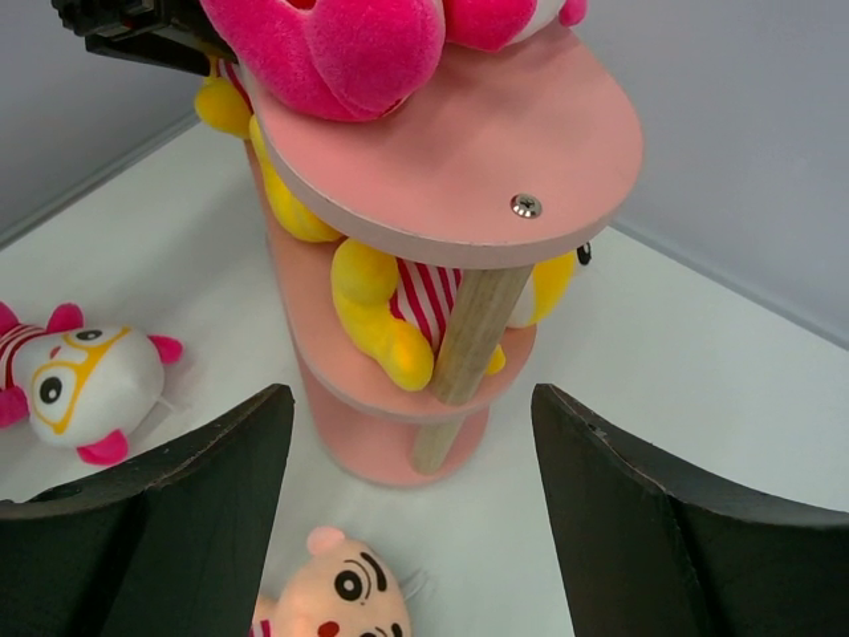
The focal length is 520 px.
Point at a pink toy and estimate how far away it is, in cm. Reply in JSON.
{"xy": [86, 384], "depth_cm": 42.8}
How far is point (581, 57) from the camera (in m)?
0.261
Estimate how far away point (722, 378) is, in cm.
60.7
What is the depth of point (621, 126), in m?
0.238
